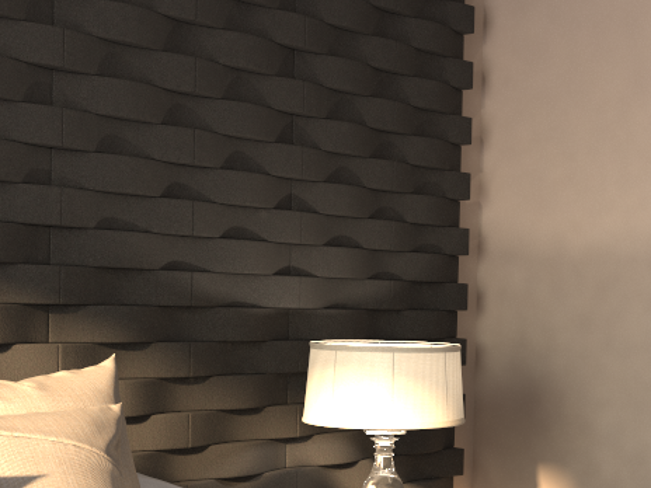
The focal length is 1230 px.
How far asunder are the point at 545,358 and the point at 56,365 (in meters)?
1.78

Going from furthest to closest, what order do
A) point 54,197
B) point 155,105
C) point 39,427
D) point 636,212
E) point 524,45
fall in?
1. point 524,45
2. point 636,212
3. point 155,105
4. point 54,197
5. point 39,427

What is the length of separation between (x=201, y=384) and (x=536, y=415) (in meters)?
1.32

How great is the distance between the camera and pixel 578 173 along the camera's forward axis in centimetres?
433

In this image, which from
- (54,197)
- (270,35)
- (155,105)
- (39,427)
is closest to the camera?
(39,427)

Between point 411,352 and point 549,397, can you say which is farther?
point 549,397

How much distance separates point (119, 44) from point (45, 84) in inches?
9.9

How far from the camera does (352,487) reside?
13.4 feet

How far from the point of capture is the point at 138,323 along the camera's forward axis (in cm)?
352

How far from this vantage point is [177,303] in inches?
142

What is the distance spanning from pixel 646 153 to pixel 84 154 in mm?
1806

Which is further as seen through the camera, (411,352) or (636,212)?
(636,212)

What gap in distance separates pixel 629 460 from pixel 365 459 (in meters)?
0.89

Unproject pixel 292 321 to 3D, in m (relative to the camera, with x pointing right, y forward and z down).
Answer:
(-0.10, 3.95, 0.24)

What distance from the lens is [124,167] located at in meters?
3.50

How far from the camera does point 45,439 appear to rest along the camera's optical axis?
7.60 feet

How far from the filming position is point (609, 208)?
4220mm

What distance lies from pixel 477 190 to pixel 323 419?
1.48m

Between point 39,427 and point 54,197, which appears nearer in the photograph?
point 39,427

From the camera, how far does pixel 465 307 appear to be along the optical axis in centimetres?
446

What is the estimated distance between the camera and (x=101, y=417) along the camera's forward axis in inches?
98.6

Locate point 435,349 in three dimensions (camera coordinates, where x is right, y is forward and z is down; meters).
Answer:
(0.30, 3.46, 0.29)

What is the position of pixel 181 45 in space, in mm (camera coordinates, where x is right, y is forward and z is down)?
(-382, 3688, -549)
